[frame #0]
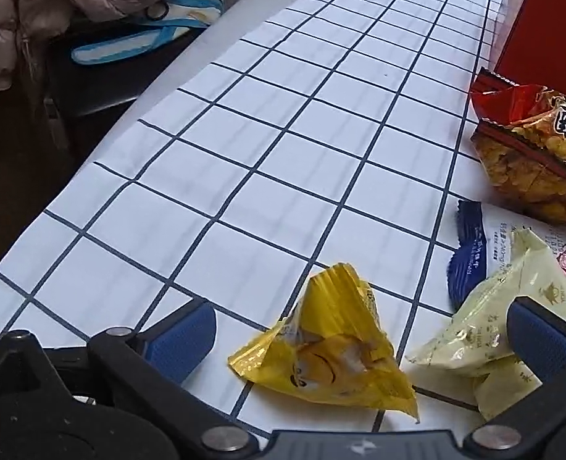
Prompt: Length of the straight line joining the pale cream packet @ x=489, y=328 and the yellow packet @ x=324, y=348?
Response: 6.0 cm

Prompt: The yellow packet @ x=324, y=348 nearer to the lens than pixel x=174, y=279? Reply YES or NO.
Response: YES

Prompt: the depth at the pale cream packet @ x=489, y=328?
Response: 14.7 cm

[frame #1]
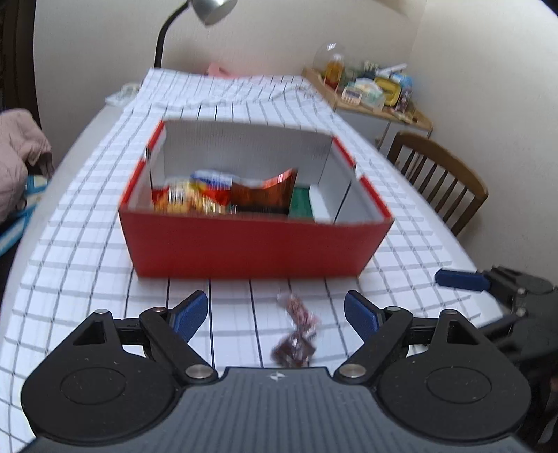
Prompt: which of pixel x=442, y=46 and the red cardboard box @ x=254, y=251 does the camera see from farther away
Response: pixel x=442, y=46

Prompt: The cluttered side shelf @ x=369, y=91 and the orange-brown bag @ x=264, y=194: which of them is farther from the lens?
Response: the cluttered side shelf

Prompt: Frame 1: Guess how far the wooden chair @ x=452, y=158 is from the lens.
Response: 81.9 cm

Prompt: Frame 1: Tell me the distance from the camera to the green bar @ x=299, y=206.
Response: 40.1 cm

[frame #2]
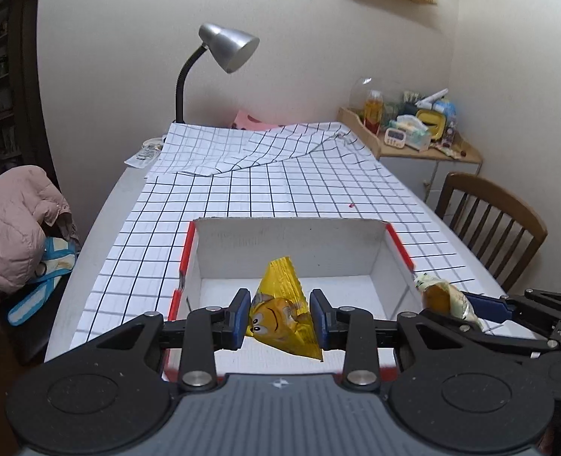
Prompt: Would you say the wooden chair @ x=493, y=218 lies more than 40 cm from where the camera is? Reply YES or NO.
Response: YES

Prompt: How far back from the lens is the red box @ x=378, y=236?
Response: 39.6 cm

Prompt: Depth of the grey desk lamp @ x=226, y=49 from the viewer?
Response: 63.4 cm

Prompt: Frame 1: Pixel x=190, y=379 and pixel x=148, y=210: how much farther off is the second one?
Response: 14.4 cm

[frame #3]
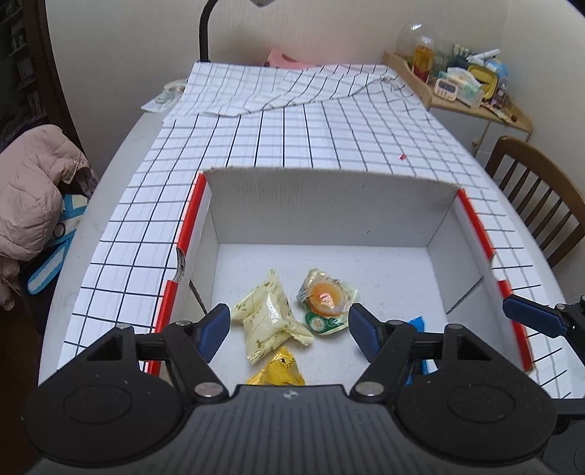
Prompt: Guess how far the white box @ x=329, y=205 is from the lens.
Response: 28.0 cm

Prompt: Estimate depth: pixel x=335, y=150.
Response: 47.0 cm

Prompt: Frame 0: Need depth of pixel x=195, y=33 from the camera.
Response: 89.4 cm

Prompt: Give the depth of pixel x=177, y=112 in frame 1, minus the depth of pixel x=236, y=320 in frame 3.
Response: 36.7 cm

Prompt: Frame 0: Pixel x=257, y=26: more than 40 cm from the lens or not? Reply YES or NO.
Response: NO

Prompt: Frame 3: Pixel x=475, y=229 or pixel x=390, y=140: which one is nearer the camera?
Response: pixel x=475, y=229

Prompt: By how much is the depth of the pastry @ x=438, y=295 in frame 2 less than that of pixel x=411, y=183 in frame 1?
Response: 80.9 cm

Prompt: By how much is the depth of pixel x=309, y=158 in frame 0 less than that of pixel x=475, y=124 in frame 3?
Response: 45.5 cm

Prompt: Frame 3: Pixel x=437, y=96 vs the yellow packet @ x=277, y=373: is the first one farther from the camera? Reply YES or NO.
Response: YES

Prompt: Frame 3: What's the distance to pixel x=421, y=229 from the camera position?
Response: 30.5 cm

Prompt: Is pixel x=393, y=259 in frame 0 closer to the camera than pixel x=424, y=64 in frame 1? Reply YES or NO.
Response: YES

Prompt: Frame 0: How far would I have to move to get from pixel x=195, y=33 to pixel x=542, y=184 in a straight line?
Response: 86.1 cm

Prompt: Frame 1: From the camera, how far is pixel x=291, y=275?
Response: 30.2 cm

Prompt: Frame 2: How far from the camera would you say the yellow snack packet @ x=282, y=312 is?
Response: 13.0 cm

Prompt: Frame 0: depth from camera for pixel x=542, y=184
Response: 19.0 cm

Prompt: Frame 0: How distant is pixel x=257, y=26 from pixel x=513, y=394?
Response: 30.5 cm

